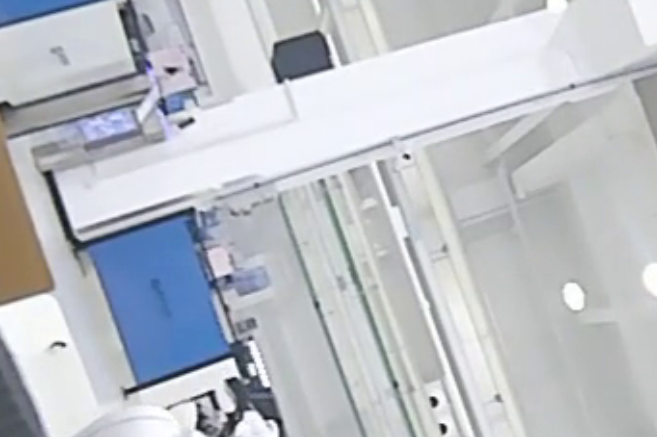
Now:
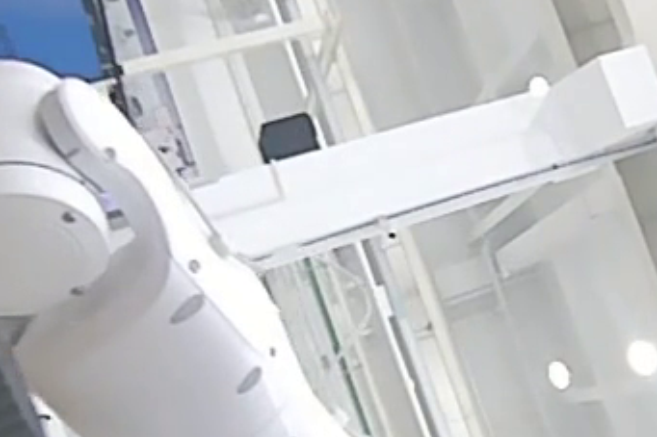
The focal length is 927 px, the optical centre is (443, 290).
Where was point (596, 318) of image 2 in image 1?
[612, 240]
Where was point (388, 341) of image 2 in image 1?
[403, 262]
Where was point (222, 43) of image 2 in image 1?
out of view
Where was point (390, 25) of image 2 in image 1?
out of view
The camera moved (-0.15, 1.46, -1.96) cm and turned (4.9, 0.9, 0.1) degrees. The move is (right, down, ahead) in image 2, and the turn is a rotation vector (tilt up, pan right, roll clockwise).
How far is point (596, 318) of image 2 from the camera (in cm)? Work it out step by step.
In image 1: (612, 240)
Lens distortion: small
With the camera's turn undone = (612, 240) rotated by (-4.9, -0.9, -0.1) degrees = (597, 319)
Disparity in x = 597 − 596 = 1 px, too small to triangulate
Depth ≈ 648.6 cm
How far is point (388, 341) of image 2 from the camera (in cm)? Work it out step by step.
In image 1: (403, 262)
Lens distortion: small
With the camera's turn undone = (403, 262) rotated by (-4.9, -0.9, -0.1) degrees = (388, 341)
Disparity in x = 388 − 388 = 0 px, too small to triangulate
Depth ≈ 737.5 cm
